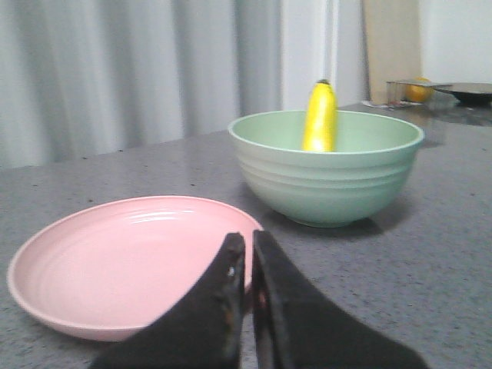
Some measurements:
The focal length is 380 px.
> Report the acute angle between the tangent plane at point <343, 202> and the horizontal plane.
roughly 65 degrees
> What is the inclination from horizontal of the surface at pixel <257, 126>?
roughly 73 degrees
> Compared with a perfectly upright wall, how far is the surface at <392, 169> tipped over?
roughly 10 degrees
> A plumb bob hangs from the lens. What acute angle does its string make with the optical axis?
roughly 68 degrees
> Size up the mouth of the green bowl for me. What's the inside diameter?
roughly 0.19m
